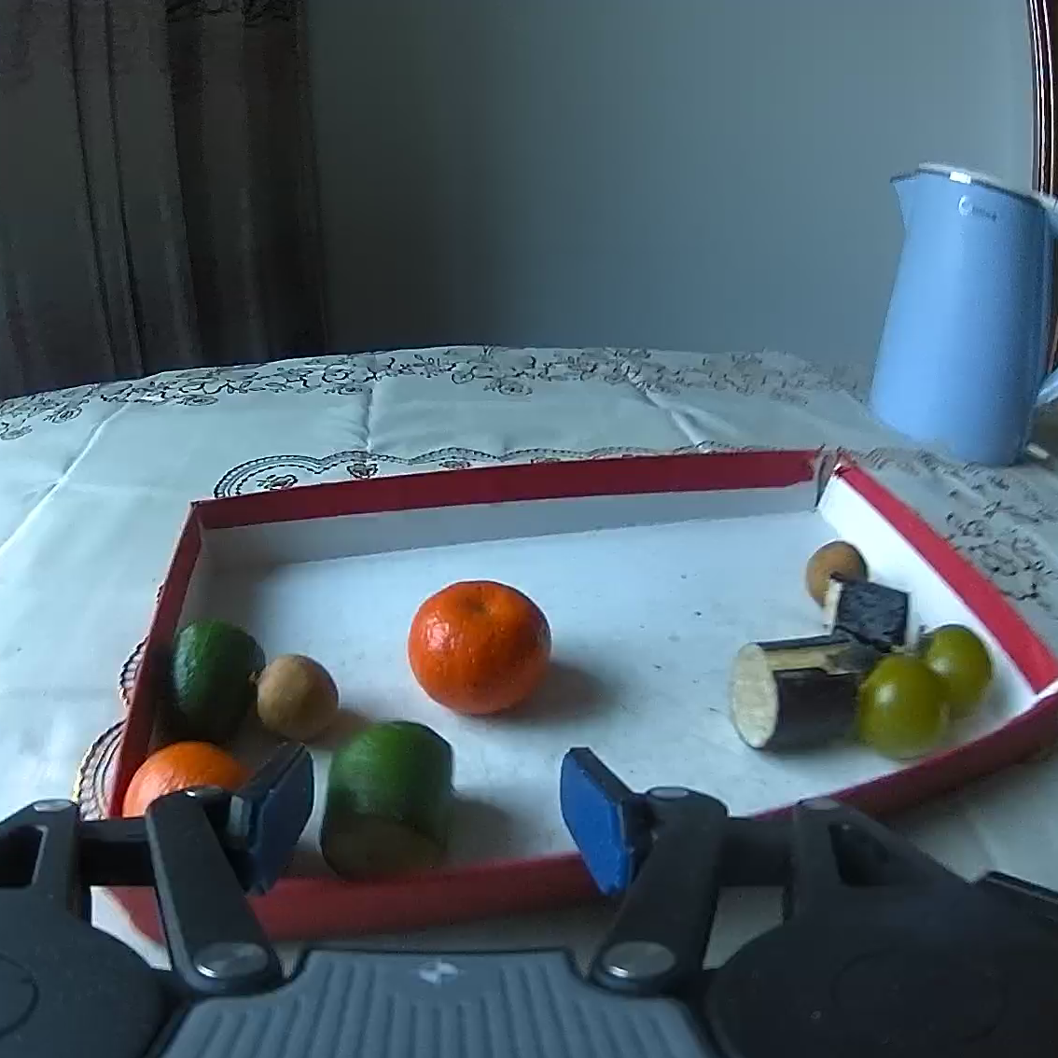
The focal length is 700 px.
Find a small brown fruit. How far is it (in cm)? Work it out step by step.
Pixel: (295, 695)
Endpoints: (257, 699), (339, 699)
Size in pixels = 339 − 257 = 82 px
Actual size ≈ 2.5 cm
Distance = focal length × actual size ÷ size in pixels = 700 × 2.5 ÷ 82 = 21.3 cm
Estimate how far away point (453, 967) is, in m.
0.060
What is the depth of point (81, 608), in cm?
27.5
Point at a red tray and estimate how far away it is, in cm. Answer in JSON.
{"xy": [952, 569], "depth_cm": 23.7}
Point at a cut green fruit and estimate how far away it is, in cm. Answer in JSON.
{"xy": [388, 789], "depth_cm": 15.8}
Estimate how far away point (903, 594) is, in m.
0.213
